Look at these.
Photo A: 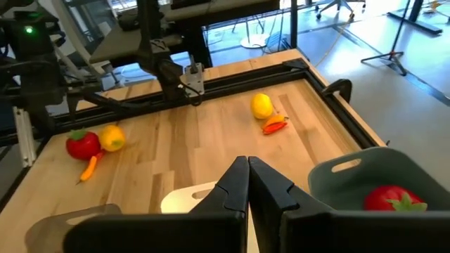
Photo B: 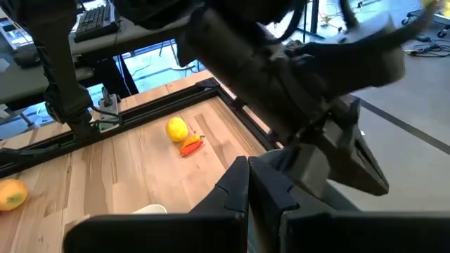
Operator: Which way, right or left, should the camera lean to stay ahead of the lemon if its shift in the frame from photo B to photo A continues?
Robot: right
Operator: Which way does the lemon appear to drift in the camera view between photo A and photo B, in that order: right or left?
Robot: left
